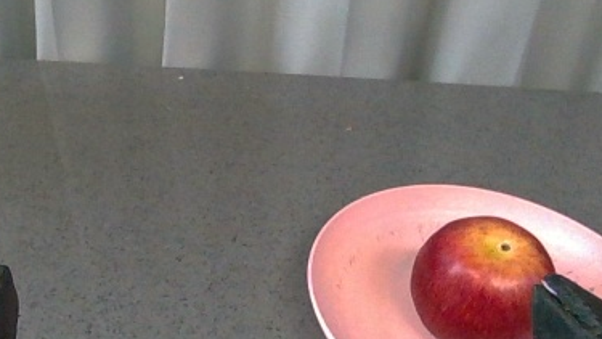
Taking the apple as zero, is the gripper's sideways error toward the camera's left or right?
Answer:
left
Would the test x < width / 2 evaluate to true for the apple?
Answer:
no
